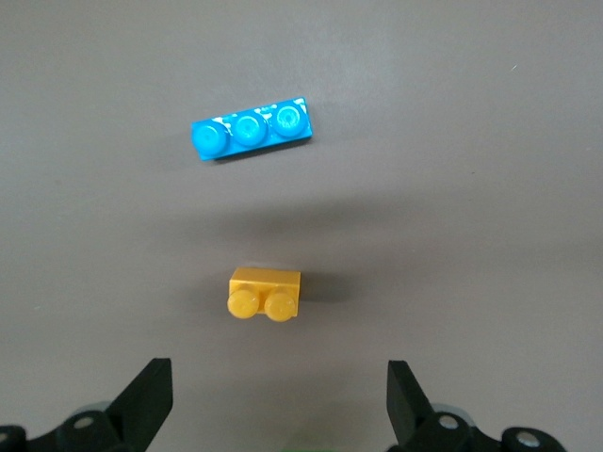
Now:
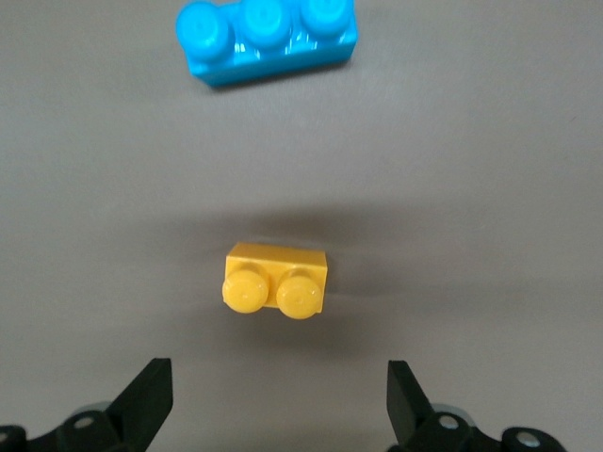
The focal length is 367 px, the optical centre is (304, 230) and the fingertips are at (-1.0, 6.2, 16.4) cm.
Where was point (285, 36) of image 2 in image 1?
[263, 138]
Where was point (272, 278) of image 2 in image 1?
[261, 293]
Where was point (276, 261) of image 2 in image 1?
[264, 282]
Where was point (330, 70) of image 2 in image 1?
[297, 146]
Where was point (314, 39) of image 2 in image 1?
[283, 137]
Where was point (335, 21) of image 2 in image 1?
[295, 129]
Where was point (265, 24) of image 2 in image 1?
[249, 134]
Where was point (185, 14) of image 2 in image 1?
[196, 131]
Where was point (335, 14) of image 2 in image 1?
[295, 125]
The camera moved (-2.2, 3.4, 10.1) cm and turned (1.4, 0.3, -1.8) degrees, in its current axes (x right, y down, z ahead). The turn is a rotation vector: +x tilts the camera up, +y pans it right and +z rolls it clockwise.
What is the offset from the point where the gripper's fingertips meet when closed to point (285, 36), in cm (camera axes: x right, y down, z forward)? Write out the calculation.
Match in image 1: (263, 138)
Lens distortion: small
Corrected for the turn = (263, 138) rotated by (-1.4, -0.3, 1.8) degrees = (264, 146)
Parallax in y = 146 - 36 = 110 px
Pixels from centre = 146 - 230 = -84 px
Depth = (focal length * move down - pixels from centre * move ahead) / parallax = (367 * 3.4 - (-84) * 10.1) / 110 = (1247.8 - (-848.4)) / 110 = 2096.2 / 110 = 19.1 cm
Right of the camera = (x - centre x) * depth / focal length = (285 - 304) * 19.1 / 367 = -1.0 cm
Down from the camera = (y - centre y) * depth / focal length = (36 - 230) * 19.1 / 367 = -10.1 cm
Offset = (right, down, depth) - fingertips = (-1.0, -10.1, 19.1) - (-1.0, 6.2, 16.4) = (0.0, -16.3, 2.7) cm
Is that point where the fingertips would close? no
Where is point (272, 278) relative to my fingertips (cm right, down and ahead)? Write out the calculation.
Match in image 1: (261, 293)
Lens distortion: small
Corrected for the turn = (261, 293) rotated by (-1.4, -0.3, 1.8) degrees = (257, 301)
Parallax in y = 301 - 278 = 23 px
Pixels from centre = 301 - 230 = 71 px
Depth = (focal length * move down - pixels from centre * move ahead) / parallax = (367 * 3.4 - 71 * 10.1) / 23 = (1247.8 - 717.1) / 23 = 530.7 / 23 = 23.1 cm
Right of the camera = (x - centre x) * depth / focal length = (272 - 304) * 23.1 / 367 = -2.0 cm
Down from the camera = (y - centre y) * depth / focal length = (278 - 230) * 23.1 / 367 = 3.0 cm
Offset = (right, down, depth) - fingertips = (-2.0, 3.0, 23.1) - (-1.0, 6.2, 16.4) = (-1.0, -3.2, 6.7) cm
Is that point where the fingertips would close? no
